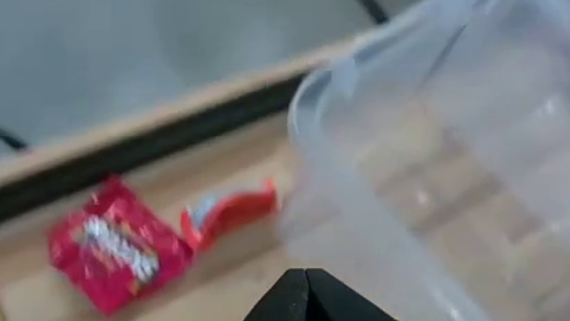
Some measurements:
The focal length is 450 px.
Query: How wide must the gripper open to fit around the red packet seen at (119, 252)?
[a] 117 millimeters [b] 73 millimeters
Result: b
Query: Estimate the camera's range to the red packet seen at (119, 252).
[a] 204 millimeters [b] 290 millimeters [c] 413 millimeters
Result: b
